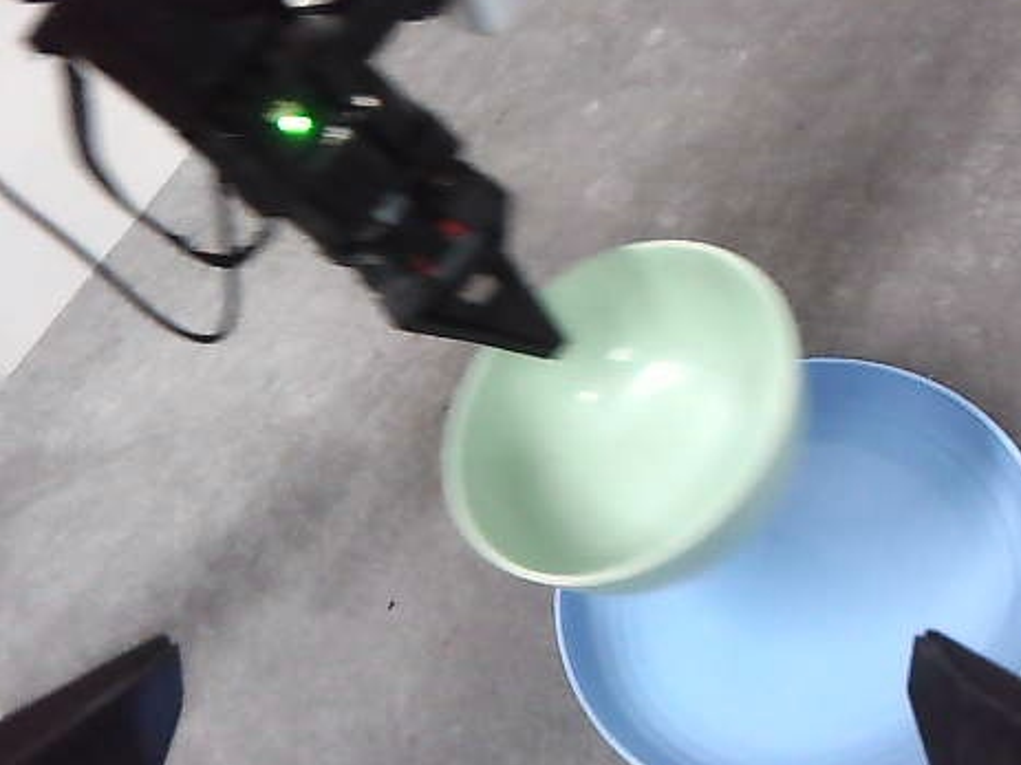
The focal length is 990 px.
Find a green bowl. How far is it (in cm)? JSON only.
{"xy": [629, 411], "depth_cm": 41.6}
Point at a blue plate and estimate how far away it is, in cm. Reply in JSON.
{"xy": [839, 629], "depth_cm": 39.5}
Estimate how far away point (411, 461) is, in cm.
55.1
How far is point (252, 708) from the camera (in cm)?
50.3
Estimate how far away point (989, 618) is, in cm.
37.2
